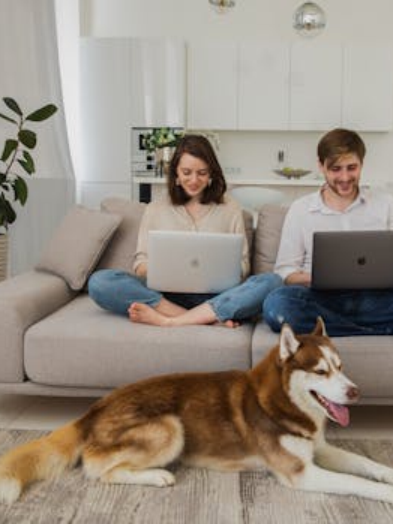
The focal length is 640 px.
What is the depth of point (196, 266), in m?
2.402
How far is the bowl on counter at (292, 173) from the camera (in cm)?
622.7
